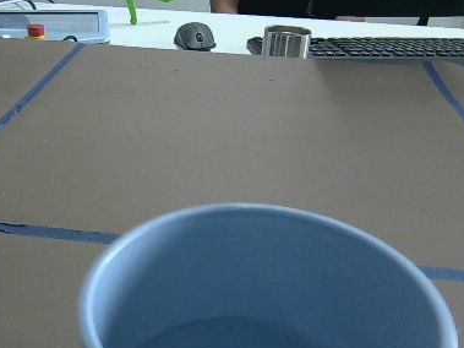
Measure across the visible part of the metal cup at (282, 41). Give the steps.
True size ≈ 5.6 cm
Endpoints: (262, 40), (309, 43)
Size in pixels = √((309 − 262)² + (43 − 40)²) = 47 px
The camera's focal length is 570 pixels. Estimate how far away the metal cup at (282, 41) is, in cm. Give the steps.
Depth = focal length × true size ÷ size in pixels = 570 × 5.6 ÷ 47 = 67.9 cm
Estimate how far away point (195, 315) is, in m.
0.163
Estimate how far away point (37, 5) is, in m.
1.187
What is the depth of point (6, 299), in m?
0.278
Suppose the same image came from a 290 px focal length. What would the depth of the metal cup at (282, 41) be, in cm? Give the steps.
Depth = focal length × true size ÷ size in pixels = 290 × 5.6 ÷ 47 = 34.6 cm
